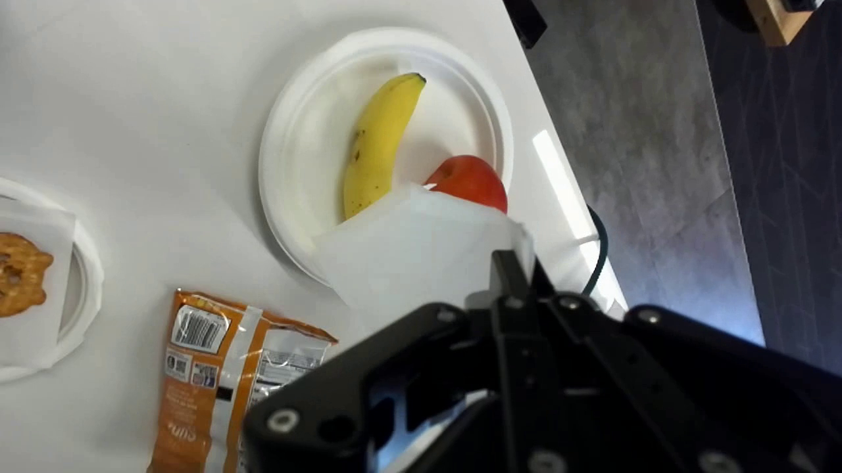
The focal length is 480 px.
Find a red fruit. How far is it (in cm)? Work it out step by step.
Location: (470, 180)
Endpoints: (437, 168), (503, 189)
Span in pixels = sqrt((503 - 437)^2 + (189 - 168)^2) = 69 px
Physical span: about 5.9 cm
Distance from the camera = focal length * physical span / span in pixels = 480 * 5.9 / 69 = 41.0 cm
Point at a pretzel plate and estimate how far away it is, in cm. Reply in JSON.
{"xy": [82, 296], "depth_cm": 34.6}
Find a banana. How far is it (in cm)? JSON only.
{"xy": [381, 140], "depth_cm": 37.5}
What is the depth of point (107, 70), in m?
0.319
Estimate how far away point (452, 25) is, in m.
0.402
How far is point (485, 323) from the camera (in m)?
0.126
